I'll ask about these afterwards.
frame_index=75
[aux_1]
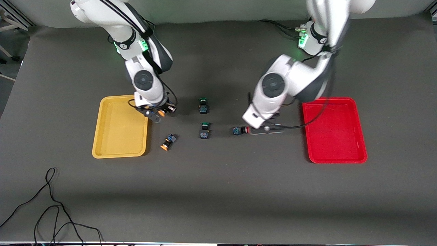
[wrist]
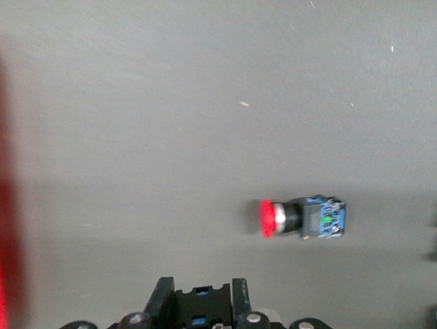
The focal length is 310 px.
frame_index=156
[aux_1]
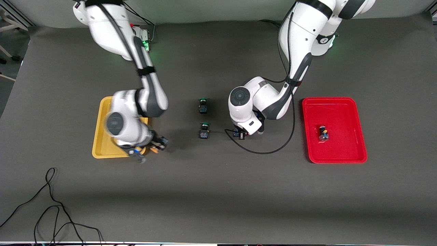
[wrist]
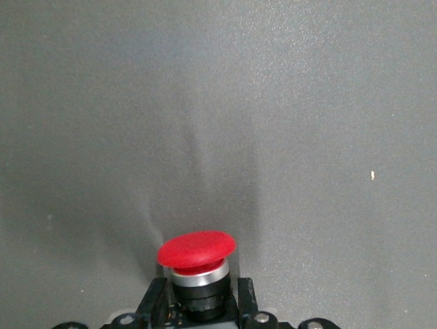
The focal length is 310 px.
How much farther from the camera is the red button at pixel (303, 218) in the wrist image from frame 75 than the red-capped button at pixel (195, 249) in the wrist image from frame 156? 14.6 centimeters
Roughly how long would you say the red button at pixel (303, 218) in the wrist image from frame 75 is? About 8.3 centimeters
